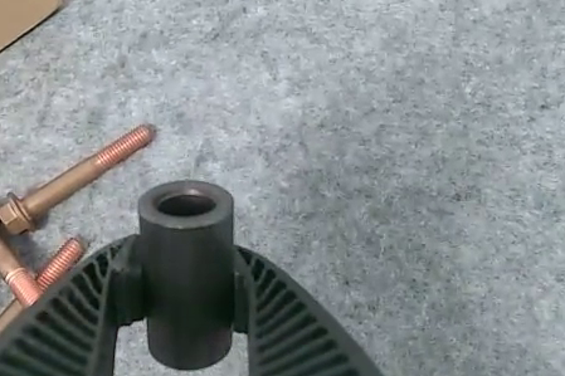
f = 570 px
Would you mind estimating how wide the black sleeve is? I need it in cm.
1.9 centimetres
Give me the longest visible dimension of the black sleeve.
1: 7.3 centimetres
2: 2.4 centimetres
3: 4.2 centimetres
3
